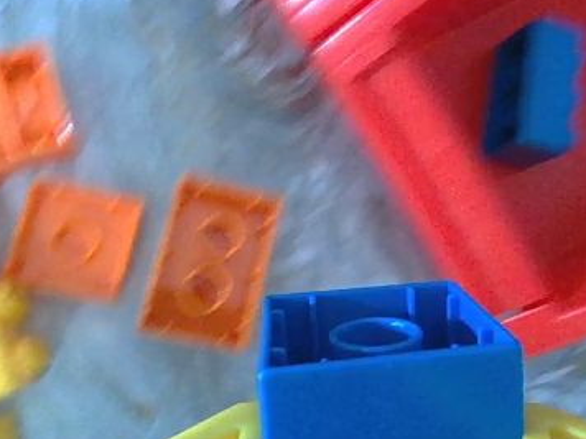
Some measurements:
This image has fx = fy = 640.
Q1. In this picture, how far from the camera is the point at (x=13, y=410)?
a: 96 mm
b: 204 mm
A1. b

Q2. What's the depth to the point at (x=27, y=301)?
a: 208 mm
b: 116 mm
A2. a

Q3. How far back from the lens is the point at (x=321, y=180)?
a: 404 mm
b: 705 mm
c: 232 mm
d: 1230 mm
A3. c

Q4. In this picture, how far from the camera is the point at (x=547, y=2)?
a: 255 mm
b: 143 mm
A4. a

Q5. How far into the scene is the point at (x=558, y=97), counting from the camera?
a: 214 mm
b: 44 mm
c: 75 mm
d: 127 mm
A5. a

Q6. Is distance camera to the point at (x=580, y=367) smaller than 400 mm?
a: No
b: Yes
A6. b

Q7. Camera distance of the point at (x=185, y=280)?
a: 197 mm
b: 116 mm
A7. a

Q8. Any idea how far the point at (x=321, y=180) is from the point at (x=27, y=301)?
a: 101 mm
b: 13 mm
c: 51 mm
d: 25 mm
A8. a

